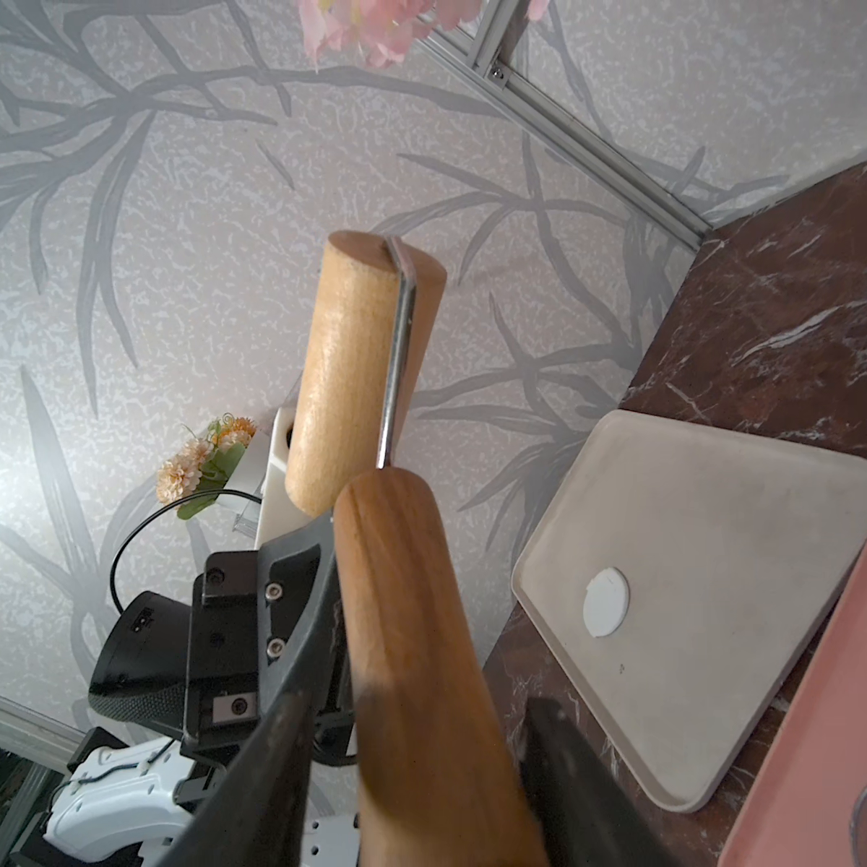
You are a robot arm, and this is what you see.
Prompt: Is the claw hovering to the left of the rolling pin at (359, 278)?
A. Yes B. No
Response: B. No

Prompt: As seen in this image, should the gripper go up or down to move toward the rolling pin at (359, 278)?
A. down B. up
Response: B. up

